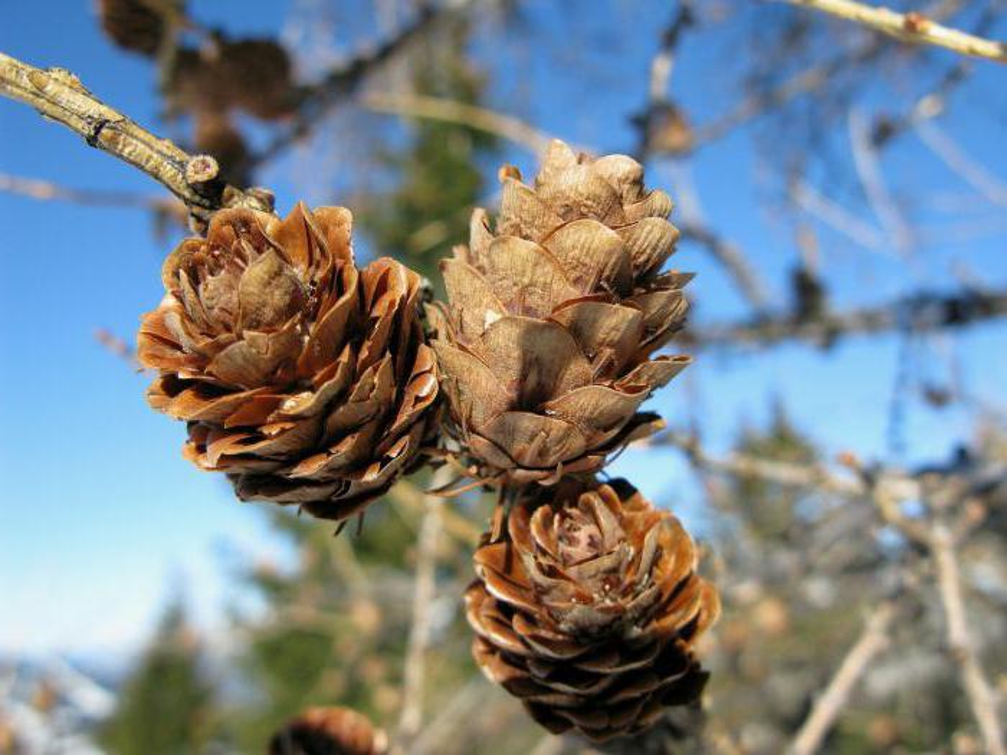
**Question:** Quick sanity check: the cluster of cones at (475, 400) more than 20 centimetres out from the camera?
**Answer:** nope

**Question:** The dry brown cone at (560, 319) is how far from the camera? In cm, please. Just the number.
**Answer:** 9.4

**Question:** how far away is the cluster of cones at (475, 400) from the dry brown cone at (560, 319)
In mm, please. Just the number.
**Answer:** 11

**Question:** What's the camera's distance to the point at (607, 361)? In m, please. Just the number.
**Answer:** 0.096

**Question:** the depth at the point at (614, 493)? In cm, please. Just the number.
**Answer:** 10.2

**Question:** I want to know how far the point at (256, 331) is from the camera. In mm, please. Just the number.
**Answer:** 94

